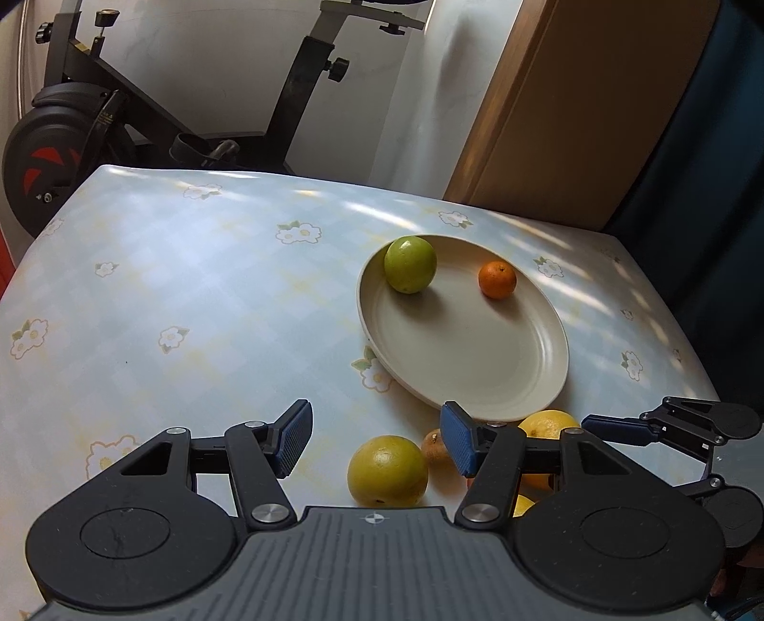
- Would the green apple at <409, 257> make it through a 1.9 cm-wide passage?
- nope
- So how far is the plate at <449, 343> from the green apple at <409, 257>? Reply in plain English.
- Estimated: 8 cm.
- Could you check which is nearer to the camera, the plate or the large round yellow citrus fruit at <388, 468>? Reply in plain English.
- The large round yellow citrus fruit, by the look of it.
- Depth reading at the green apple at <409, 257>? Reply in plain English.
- Looks like 29 cm.
